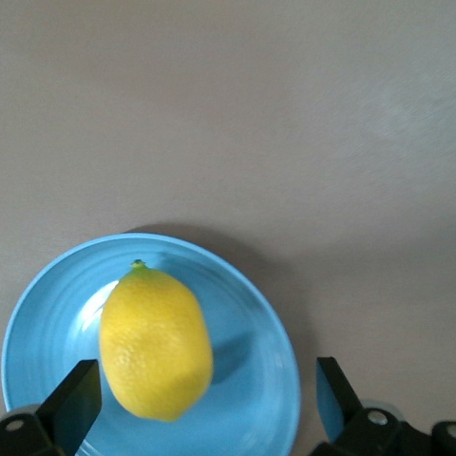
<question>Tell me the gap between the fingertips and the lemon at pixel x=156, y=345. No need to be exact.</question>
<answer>approximately 4 cm</answer>
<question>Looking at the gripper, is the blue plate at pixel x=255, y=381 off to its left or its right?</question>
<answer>right</answer>
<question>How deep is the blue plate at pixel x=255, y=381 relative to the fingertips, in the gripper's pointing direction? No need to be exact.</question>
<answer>approximately 6 cm</answer>
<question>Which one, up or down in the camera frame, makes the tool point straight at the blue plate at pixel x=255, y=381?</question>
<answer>down</answer>
